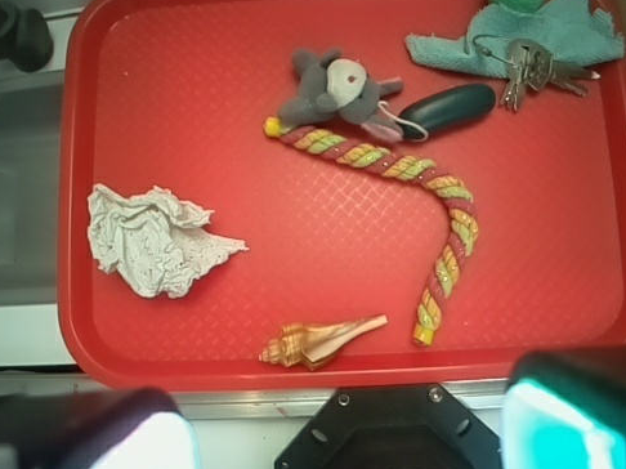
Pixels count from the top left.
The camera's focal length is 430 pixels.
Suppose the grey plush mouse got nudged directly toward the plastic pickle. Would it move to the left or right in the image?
right
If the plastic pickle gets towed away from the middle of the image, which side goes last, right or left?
left
